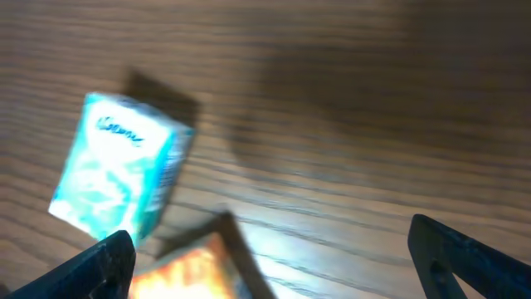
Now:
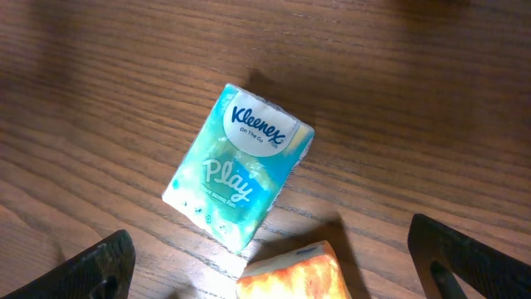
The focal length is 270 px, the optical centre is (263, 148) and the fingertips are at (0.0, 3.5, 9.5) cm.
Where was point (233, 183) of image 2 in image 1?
[107, 189]
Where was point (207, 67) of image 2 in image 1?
[91, 75]
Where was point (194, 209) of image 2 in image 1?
[78, 218]
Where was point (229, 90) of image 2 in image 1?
[89, 99]
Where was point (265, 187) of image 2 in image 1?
[137, 189]
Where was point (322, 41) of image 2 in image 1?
[192, 35]
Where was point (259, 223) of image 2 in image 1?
[145, 223]
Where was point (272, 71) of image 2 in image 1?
[150, 71]
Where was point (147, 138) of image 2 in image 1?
[49, 152]
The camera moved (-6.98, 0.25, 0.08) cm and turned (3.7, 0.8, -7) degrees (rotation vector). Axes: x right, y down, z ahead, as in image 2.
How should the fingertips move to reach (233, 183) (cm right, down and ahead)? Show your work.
Match in image 1: (107, 189)
Lens distortion: small
Corrected for the turn = (107, 189) rotated by (-3.7, -0.8, 7) degrees = (95, 187)
Shift in x = 95 − 233 = -138 px
Pixels from centre = 95 − 263 = -168 px
Depth = (focal length × move right − pixels from centre × move ahead) ÷ shift = (270 × (-6.98) − (-168) × 0.08) ÷ (-138) = (-1884.6 − (-13.44)) ÷ (-138) = -1871.16 ÷ (-138) = 13.6 cm
Right of the camera = (x − centre x) × depth ÷ focal length = (233 − 263) × 13.6 ÷ 270 = -1.5 cm
Down from the camera = (y − centre y) × depth ÷ focal length = (183 − 148) × 13.6 ÷ 270 = 1.8 cm
From the fingertips = (right, down, depth) − fingertips = (-1.5, 1.8, 13.6) − (0.0, 3.5, 9.5) = (-1.5, -1.7, 4.1) cm
Would closing now pinch that exact spot? no
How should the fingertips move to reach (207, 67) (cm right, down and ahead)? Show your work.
Match in image 1: (91, 75)
Lens distortion: small
Corrected for the turn = (91, 75) rotated by (-3.7, -0.8, 7) degrees = (98, 73)
Shift in x = 98 − 207 = -109 px
Pixels from centre = 98 − 263 = -165 px
Depth = (focal length × move right − pixels from centre × move ahead) ÷ shift = (270 × (-6.98) − (-165) × 0.08) ÷ (-109) = (-1884.6 − (-13.2)) ÷ (-109) = -1871.4 ÷ (-109) = 17.2 cm
Right of the camera = (x − centre x) × depth ÷ focal length = (207 − 263) × 17.2 ÷ 270 = -3.6 cm
Down from the camera = (y − centre y) × depth ÷ focal length = (67 − 148) × 17.2 ÷ 270 = -5.2 cm
From the fingertips = (right, down, depth) − fingertips = (-3.6, -5.2, 17.2) − (0.0, 3.5, 9.5) = (-3.6, -8.7, 7.7) cm
Would closing now pinch that exact spot? no
